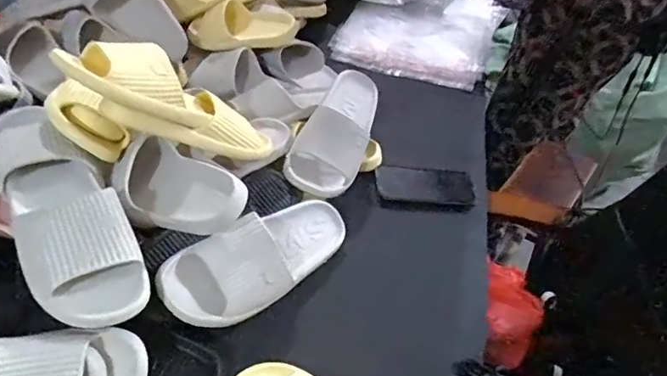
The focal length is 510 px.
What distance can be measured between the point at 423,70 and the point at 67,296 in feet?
2.713

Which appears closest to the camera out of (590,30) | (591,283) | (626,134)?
(591,283)

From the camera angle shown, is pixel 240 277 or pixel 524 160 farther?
pixel 524 160

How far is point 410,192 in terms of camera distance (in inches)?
32.68

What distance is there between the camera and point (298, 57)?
1006 millimetres

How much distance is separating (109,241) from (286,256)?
9.06 inches

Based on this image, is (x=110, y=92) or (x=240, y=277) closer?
(x=110, y=92)

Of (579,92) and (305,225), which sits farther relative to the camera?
(579,92)

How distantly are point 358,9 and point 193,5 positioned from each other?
40.0 centimetres

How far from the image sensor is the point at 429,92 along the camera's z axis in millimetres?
1100

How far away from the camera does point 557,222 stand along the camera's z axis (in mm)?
1040

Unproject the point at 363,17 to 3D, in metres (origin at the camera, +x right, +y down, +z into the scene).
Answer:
(0.067, -0.396, 1.175)

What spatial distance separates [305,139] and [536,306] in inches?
19.90

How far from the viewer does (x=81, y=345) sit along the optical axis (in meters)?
0.506

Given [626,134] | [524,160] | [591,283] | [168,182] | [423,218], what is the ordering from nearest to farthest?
[168,182]
[423,218]
[591,283]
[524,160]
[626,134]

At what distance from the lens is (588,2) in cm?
124.2

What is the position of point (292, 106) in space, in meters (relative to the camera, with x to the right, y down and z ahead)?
(-0.070, -0.136, 0.837)

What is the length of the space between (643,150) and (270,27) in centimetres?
137.9

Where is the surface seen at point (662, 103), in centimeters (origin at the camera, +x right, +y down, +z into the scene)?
(99.7, -25.9, 159.2)

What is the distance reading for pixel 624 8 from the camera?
1.141m

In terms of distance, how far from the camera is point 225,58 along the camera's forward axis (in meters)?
0.962

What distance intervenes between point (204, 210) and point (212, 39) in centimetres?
50.8

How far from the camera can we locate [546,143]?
4.376 ft
